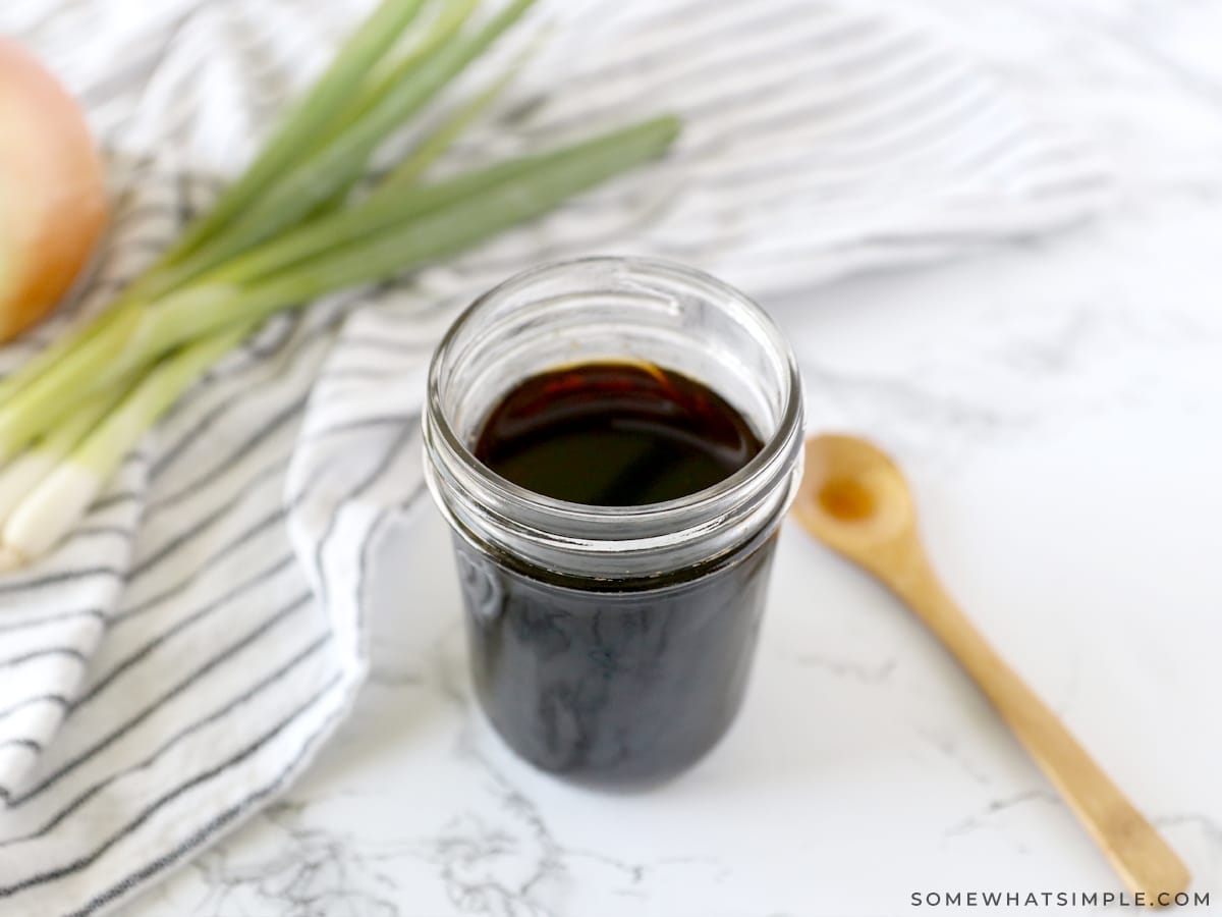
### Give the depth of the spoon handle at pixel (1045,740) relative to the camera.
15.0 inches

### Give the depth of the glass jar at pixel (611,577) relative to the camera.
12.8 inches

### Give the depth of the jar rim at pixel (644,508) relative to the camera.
12.3 inches

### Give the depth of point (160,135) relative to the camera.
19.9 inches

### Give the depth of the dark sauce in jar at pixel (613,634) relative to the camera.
13.4 inches

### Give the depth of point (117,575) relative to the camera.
15.9 inches

